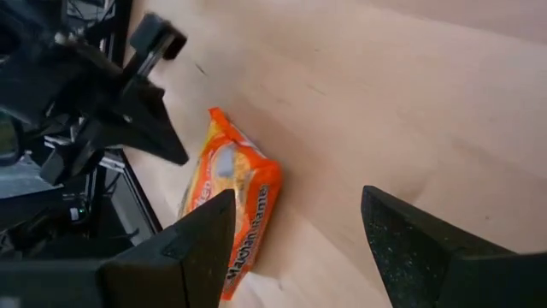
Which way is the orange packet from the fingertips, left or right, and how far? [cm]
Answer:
3.9 left
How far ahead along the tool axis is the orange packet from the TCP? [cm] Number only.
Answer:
9.6
